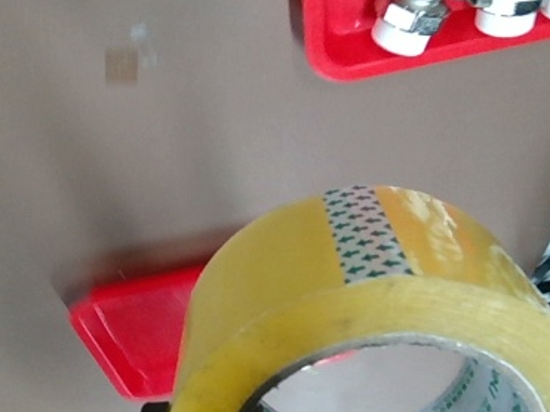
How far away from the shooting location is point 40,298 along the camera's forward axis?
61.6 centimetres

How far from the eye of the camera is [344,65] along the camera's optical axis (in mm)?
446

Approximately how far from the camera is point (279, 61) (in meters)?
0.456

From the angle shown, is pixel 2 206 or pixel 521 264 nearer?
pixel 2 206

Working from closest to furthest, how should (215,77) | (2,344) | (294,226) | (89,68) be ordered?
(294,226)
(89,68)
(215,77)
(2,344)

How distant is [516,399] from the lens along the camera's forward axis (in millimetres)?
160

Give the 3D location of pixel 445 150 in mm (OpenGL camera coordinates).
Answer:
(167, 54, -577)

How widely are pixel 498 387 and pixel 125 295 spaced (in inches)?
19.58

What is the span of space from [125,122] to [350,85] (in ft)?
0.624

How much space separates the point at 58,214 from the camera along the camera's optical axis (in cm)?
52.7

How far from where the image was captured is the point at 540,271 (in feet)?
2.652

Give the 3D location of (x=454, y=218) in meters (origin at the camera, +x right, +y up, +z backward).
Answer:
(0.044, -0.003, -0.144)

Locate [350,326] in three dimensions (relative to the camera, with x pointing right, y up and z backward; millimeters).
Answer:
(16, -25, -121)

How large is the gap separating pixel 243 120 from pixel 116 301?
0.262m

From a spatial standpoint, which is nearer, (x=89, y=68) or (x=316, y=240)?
(x=316, y=240)

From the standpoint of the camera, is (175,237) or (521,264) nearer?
(175,237)

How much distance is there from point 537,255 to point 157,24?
0.591m

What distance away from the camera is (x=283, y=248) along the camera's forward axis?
137mm

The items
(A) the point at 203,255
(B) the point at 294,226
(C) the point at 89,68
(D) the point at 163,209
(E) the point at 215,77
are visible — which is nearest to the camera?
(B) the point at 294,226

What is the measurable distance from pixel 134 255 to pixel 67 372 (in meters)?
0.262

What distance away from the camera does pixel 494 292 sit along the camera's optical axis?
12.0 centimetres

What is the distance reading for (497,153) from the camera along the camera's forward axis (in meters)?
0.598

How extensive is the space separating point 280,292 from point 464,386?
0.097 metres
